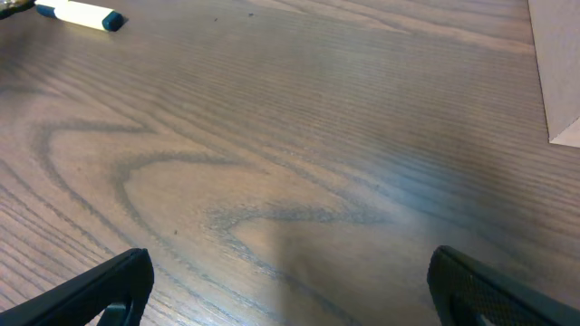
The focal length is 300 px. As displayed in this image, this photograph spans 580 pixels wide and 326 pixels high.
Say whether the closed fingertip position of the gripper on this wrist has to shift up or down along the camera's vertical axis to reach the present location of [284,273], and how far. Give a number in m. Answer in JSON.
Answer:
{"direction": "down", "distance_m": 0.033}

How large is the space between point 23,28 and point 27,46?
0.040 meters

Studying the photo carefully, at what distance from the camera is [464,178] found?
0.638ft

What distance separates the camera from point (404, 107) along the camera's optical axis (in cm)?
22.8

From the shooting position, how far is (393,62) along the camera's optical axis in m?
0.252

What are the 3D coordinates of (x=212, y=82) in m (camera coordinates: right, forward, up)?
(-0.067, 0.264, 0.071)

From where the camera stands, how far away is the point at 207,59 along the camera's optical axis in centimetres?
28.0

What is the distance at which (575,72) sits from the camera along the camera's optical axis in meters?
0.182

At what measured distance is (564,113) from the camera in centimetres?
18.9

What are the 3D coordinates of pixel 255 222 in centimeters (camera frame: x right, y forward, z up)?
(-2.1, 19.5, -4.0)

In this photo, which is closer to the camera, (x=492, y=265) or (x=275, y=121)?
(x=492, y=265)

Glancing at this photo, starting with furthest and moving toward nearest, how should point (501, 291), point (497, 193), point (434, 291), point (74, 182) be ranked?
point (74, 182) > point (497, 193) > point (434, 291) > point (501, 291)

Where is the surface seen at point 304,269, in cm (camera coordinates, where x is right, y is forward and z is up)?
(1.1, 17.7, -6.5)

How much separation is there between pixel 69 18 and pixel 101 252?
0.285m

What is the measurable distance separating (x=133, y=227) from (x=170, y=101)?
0.371 ft

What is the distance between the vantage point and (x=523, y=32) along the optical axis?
0.254 metres

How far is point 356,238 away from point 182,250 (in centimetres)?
11.2

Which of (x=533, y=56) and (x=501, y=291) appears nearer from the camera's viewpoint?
(x=501, y=291)

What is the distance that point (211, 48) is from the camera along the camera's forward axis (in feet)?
0.944

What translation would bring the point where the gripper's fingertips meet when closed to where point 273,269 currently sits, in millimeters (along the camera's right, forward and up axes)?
(-8, 84, -31)

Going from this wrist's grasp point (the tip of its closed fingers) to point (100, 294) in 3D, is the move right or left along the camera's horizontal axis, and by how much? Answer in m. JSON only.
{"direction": "left", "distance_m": 0.046}

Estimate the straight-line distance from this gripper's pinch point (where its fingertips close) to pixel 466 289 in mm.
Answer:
50

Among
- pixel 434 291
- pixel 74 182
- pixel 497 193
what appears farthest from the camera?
pixel 74 182

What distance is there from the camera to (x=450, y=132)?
213 millimetres

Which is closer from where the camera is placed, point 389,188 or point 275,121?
point 389,188

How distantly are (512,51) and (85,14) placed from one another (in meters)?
0.422

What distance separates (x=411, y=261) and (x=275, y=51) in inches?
8.27
